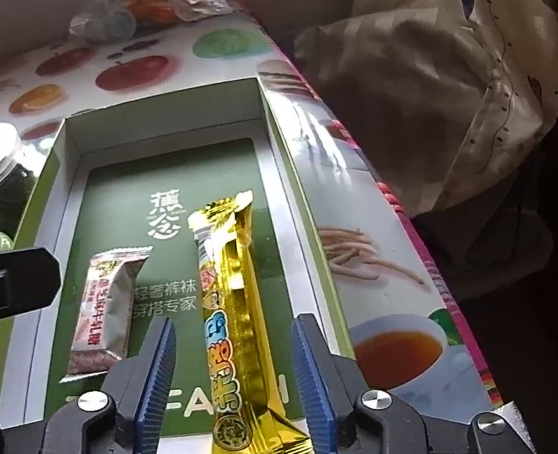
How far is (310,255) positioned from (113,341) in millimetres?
99

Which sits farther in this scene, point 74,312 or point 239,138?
point 239,138

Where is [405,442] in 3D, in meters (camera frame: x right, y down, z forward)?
(0.027, 0.043, 0.067)

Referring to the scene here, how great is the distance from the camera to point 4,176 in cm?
18.1

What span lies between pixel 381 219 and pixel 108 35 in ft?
1.469

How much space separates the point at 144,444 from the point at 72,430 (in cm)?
1.6

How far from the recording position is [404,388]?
14.8cm

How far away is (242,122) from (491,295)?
0.650 m

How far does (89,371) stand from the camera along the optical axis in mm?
143

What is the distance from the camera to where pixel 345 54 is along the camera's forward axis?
554 millimetres

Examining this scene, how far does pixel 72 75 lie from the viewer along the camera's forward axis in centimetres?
39.2

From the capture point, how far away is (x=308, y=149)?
25.9 cm

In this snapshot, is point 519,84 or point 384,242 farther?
point 519,84

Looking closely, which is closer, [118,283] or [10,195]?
[118,283]

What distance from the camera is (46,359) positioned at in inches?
6.20

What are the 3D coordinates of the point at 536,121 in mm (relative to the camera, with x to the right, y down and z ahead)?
(347, -136, 425)

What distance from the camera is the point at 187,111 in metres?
0.264

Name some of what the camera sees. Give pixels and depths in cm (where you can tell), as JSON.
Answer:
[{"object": "box", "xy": [277, 151]}, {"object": "pink candy", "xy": [105, 313], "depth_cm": 15.3}, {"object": "gold bar", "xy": [241, 332], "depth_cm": 14.1}]
